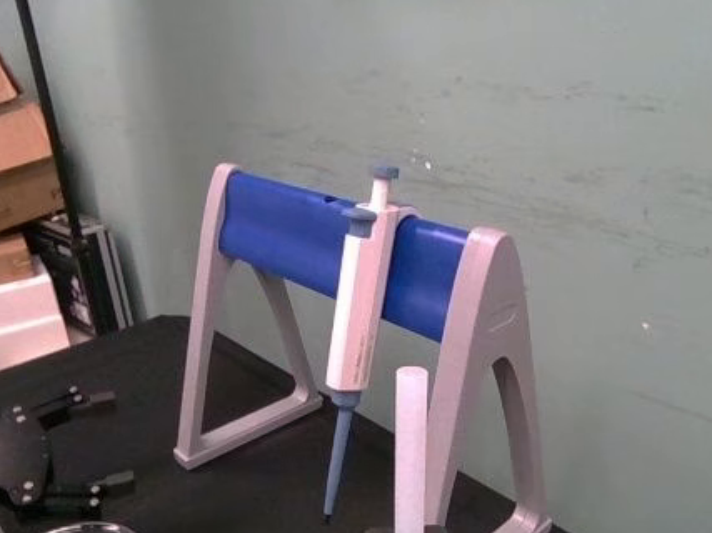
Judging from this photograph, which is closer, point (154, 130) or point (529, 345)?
point (529, 345)

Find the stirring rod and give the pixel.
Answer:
(409,468)

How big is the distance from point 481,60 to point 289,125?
387mm

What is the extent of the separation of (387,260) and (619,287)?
410 millimetres

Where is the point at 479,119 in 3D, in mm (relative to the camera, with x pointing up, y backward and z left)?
(175, -794, -147)

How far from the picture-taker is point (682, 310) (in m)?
0.671

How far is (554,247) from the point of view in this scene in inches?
30.11

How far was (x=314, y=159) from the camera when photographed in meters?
1.044

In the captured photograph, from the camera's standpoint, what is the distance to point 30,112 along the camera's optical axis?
5.479 feet

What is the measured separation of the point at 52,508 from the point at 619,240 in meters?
0.588

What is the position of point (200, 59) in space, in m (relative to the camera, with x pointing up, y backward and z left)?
(0.369, -1.201, 0.276)

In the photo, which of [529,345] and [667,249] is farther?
[667,249]

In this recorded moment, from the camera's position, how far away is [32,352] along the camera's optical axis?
169.8 cm

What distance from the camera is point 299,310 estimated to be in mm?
1184

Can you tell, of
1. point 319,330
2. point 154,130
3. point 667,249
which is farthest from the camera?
point 154,130

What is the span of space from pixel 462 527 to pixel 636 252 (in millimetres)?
353

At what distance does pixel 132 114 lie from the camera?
146.3 cm

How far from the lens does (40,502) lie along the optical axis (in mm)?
423
